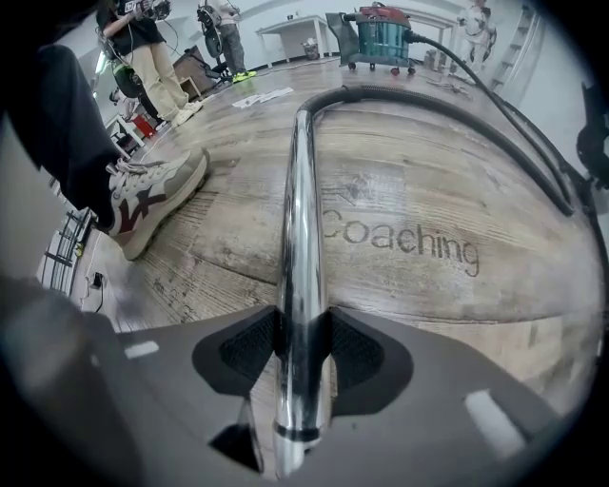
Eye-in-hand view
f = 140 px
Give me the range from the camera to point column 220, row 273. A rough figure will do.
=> 16 centimeters from the camera.
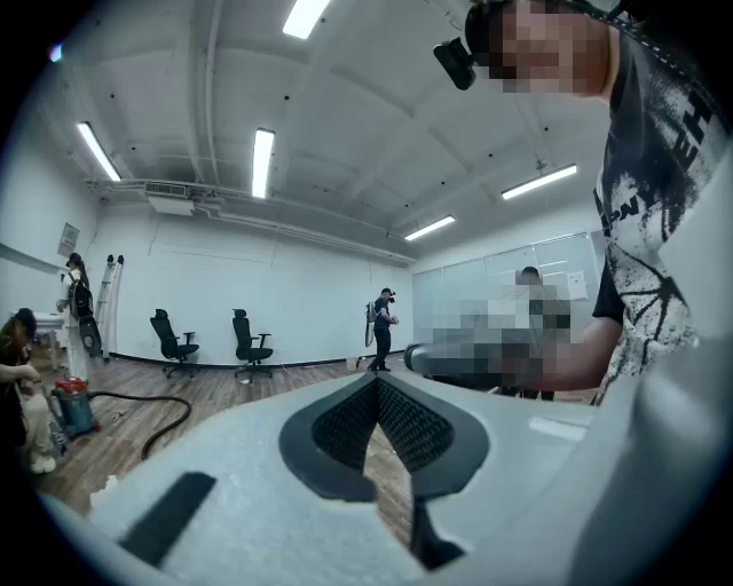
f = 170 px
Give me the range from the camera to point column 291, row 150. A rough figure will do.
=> 226 centimeters from the camera.
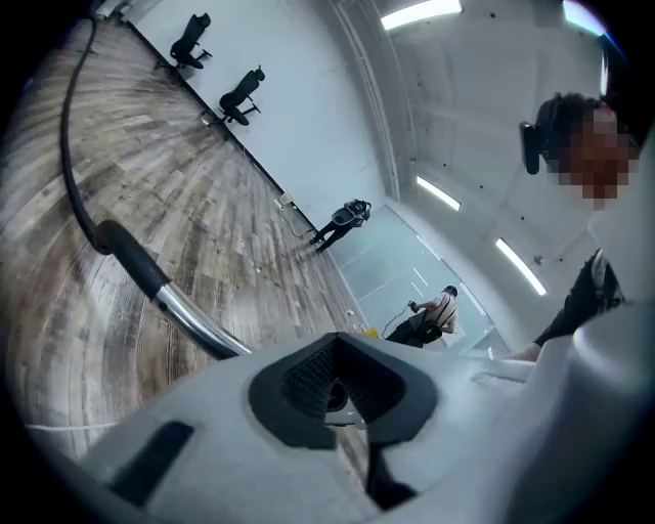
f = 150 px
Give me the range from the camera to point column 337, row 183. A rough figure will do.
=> 386 centimeters from the camera.
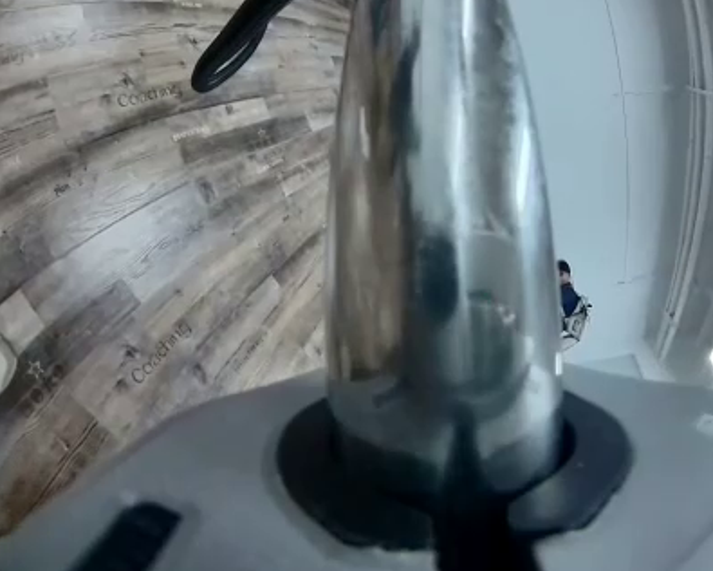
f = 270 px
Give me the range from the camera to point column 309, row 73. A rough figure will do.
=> 112 centimeters from the camera.
